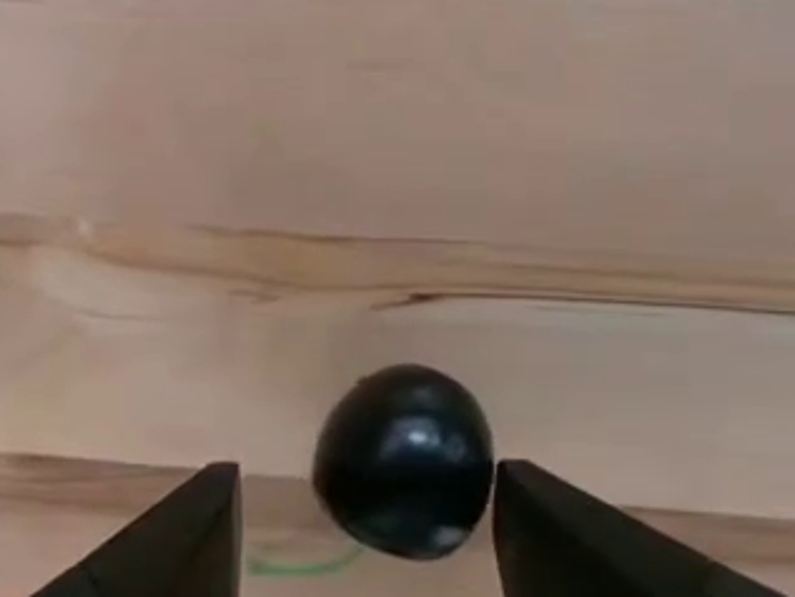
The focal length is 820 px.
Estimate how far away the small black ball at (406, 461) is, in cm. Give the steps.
Real span ≈ 2.6 cm
Endpoints: (365, 545), (449, 377)
Apparent span = √((449 - 365)² + (545 - 377)²) = 188 px
Depth = focal length × real span / apparent span = 820 × 2.6 / 188 = 11.3 cm
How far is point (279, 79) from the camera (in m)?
0.10
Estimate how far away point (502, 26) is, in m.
0.09
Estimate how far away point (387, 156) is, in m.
0.10
